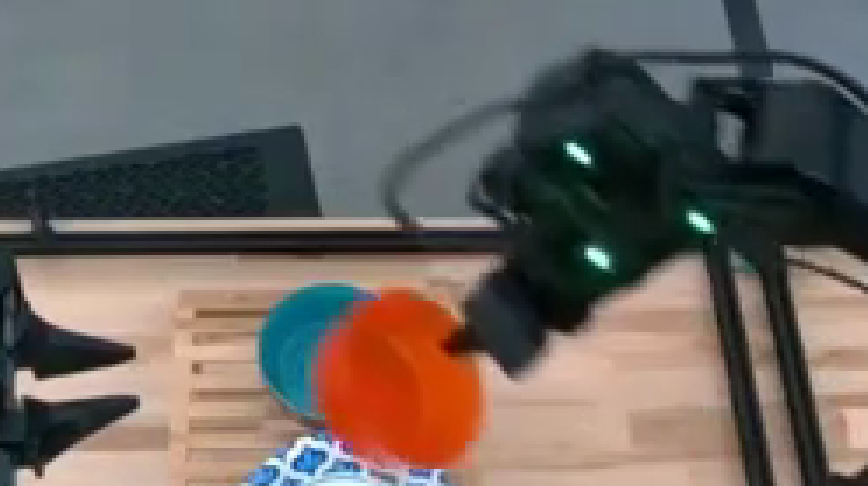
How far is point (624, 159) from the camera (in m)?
0.583
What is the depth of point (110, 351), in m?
0.722
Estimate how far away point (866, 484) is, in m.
0.855
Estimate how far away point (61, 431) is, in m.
0.709
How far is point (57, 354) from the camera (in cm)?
72.6
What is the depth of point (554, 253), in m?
0.661
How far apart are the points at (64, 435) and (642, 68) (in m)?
0.402
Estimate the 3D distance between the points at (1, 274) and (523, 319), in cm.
33.5
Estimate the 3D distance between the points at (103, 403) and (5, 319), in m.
0.098
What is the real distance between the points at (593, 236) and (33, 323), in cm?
34.9
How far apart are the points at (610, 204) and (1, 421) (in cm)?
38.2
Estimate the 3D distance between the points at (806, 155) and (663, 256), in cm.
10.2
